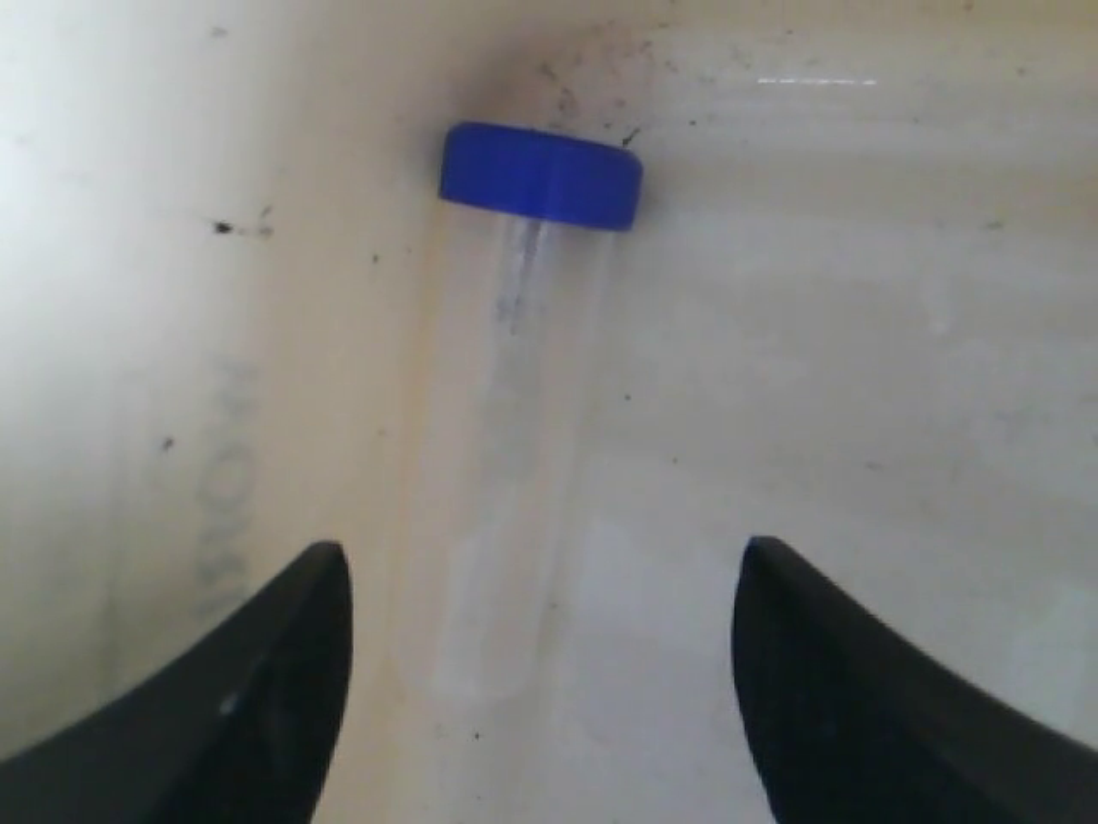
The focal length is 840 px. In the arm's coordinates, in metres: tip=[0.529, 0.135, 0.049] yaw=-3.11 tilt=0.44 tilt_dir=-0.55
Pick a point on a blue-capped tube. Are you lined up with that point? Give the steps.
Blue-capped tube: pixel (524, 395)
Spot straight below the gripper: (627, 516)
Error right in the picture ≈ -0.021 m
Error up in the picture ≈ 0.023 m
Picture right, in the arm's axes = (cos(yaw), sin(yaw)) = (cos(-3.11), sin(-3.11)) = (-1.000, -0.032)
Picture up, in the arm's axes = (-sin(yaw), cos(yaw)) = (0.032, -1.000)
Move = error right × picture right + error up × picture up = -0.021 × (-1.000, -0.032) + 0.023 × (0.032, -1.000) = (0.022, -0.022) m
Goal = tip + move = (0.529, 0.135) + (0.022, -0.022) = (0.551, 0.113) m
Length of the move = √(0.022² + (-0.022)²) = 0.031 m
Lined up (within 0.02 m)? 0.031 ≥ 0.02, so no
